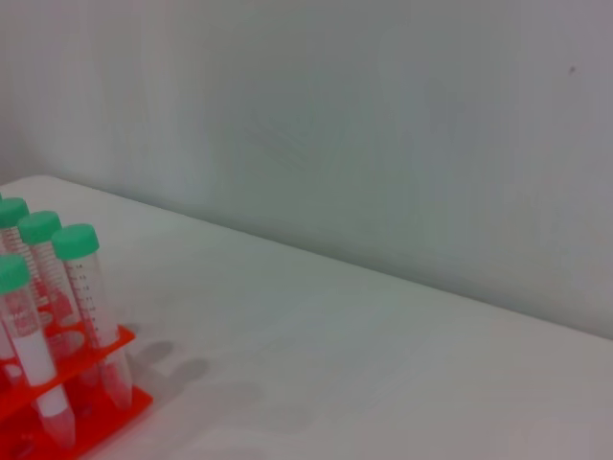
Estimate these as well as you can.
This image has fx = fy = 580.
Operator: please estimate depth for point [454, 138]
[a] 87.6 cm
[b] 41.3 cm
[c] 19.4 cm
Robot: b
Operator: Estimate the distance from the camera to the rack at [103, 394].
[a] 60.6 cm
[b] 35.8 cm
Robot: b
Operator: How far does the camera sit from point [219, 183]?
[a] 24.8 cm
[b] 37.7 cm
[c] 57.1 cm
Robot: c
Operator: Determine the distance from point [462, 103] to the rack at [103, 394].
[a] 65.3 cm
[b] 29.9 cm
[c] 142.6 cm
[d] 311.2 cm
Robot: b
